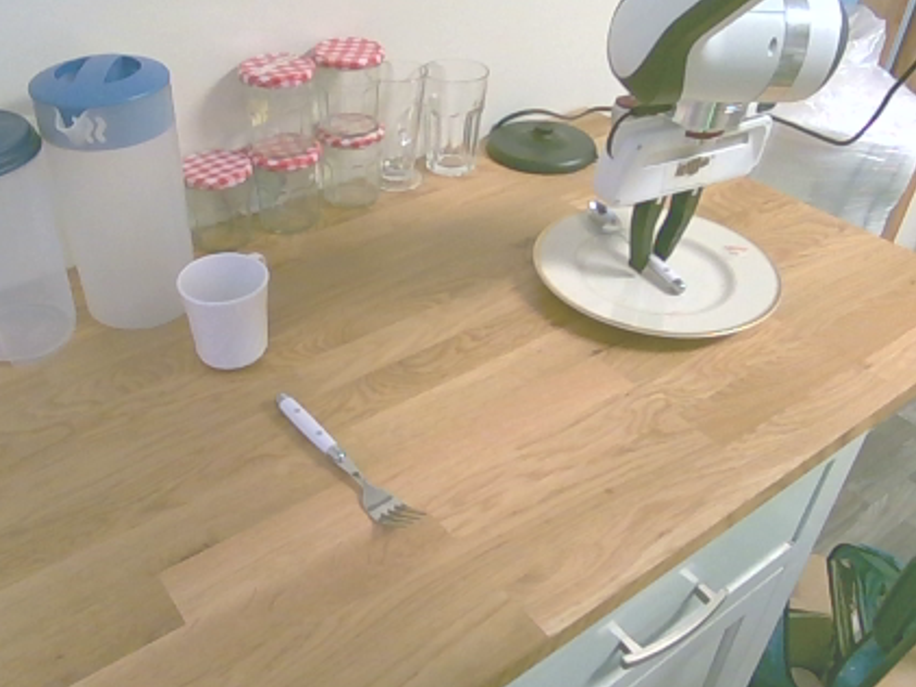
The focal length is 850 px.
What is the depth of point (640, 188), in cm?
81.0
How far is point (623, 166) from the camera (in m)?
0.782
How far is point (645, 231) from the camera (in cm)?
87.4
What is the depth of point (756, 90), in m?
0.661
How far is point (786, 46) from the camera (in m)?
0.637
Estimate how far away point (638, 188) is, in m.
0.809
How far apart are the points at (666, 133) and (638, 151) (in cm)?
3.3
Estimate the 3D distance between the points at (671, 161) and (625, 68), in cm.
17.9
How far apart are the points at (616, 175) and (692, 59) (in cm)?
16.6
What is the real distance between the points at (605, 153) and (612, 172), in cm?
1.9
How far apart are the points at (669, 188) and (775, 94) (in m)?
0.170
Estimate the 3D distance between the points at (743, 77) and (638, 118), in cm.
13.1
